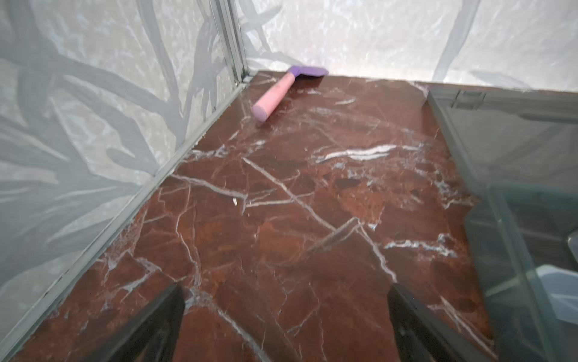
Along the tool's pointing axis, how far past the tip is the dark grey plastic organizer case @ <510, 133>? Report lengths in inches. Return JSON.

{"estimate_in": 7.0}

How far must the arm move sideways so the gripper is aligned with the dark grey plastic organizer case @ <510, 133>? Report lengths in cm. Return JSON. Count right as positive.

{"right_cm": 27.3}

